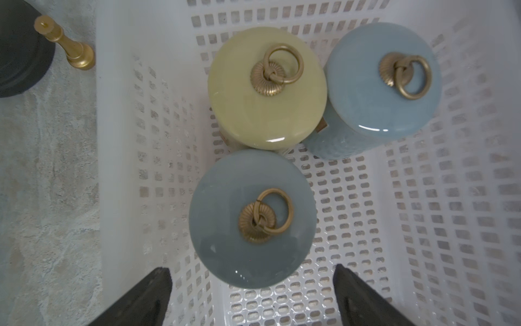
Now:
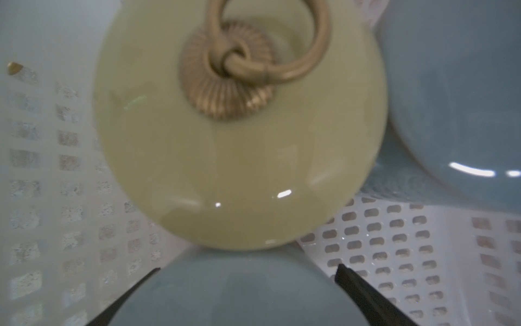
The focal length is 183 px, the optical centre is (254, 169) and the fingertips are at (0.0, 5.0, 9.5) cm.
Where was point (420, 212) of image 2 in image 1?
[362, 163]
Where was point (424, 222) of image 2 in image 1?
[364, 169]
